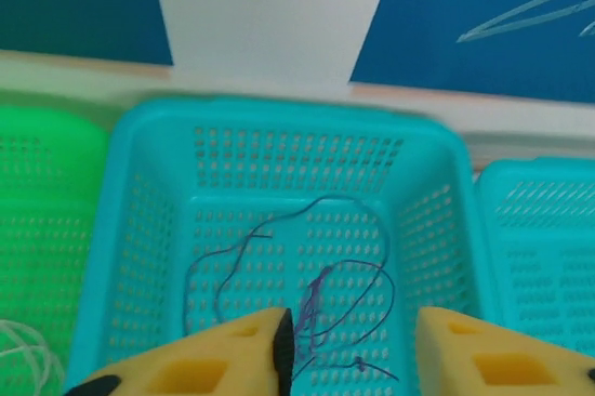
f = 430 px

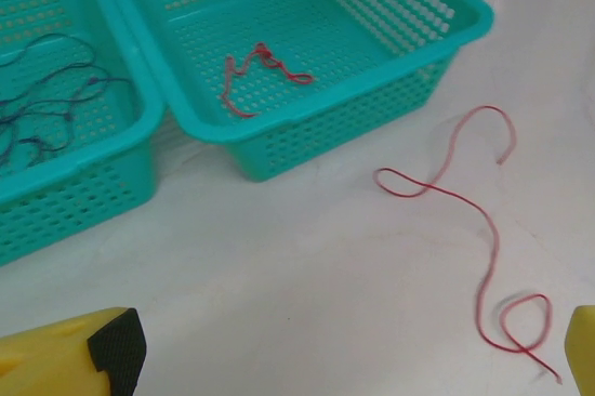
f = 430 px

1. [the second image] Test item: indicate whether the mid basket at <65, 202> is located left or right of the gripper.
Left.
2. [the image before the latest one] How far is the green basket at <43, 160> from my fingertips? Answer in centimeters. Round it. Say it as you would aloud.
Thirty-two centimetres.
